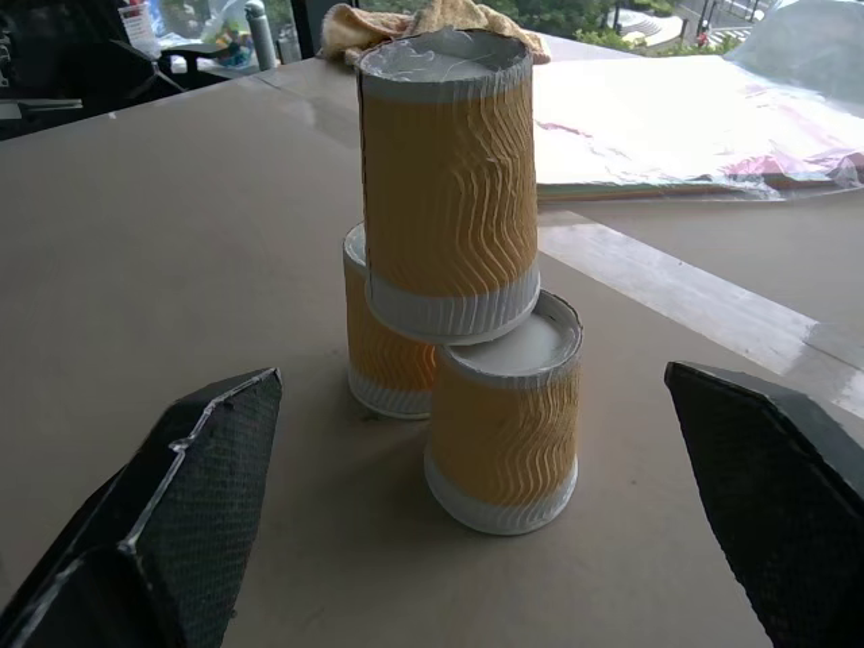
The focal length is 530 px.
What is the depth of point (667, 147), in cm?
44.9
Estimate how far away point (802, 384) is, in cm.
26.7
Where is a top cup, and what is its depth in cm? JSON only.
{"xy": [446, 95], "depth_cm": 14.2}
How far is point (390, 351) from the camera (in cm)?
25.0
